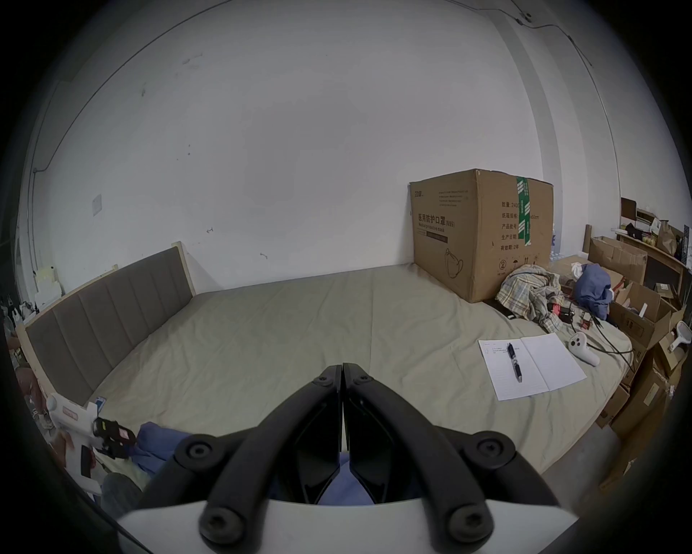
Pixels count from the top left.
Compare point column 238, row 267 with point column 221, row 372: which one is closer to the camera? Point column 221, row 372
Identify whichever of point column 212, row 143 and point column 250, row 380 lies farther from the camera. Point column 212, row 143
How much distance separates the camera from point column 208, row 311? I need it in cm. 88.4 centimetres
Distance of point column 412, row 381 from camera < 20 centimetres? No
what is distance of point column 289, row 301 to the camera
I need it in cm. 89.8 centimetres
